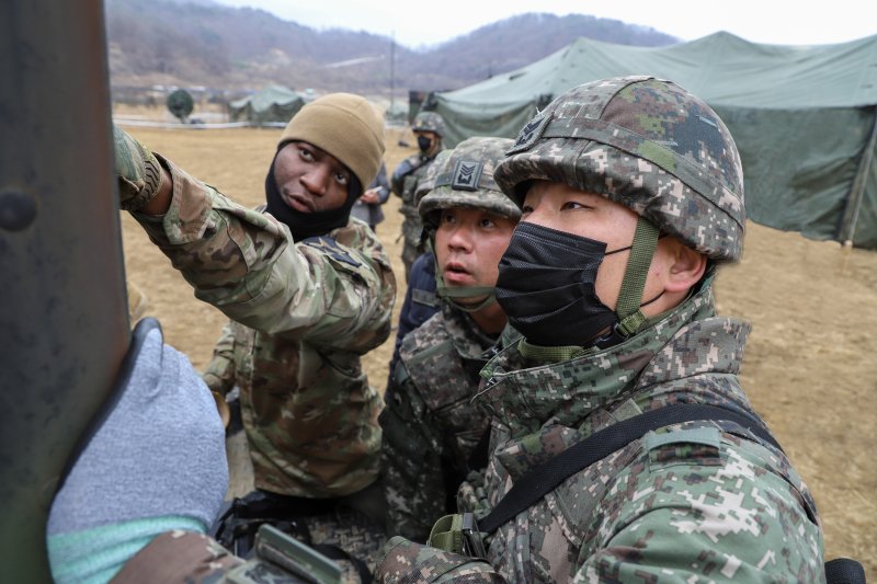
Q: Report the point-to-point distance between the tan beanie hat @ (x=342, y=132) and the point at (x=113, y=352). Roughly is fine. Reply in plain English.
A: The real-world distance between the tan beanie hat @ (x=342, y=132) and the point at (x=113, y=352) is approximately 940 millimeters.
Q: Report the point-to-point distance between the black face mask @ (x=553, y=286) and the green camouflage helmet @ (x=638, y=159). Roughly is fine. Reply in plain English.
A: The real-world distance between the black face mask @ (x=553, y=286) and the green camouflage helmet @ (x=638, y=159) is approximately 183 millimeters.
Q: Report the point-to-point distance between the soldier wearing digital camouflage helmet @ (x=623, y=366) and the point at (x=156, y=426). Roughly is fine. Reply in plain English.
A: The real-world distance between the soldier wearing digital camouflage helmet @ (x=623, y=366) and the point at (x=156, y=426) is approximately 535 millimeters.
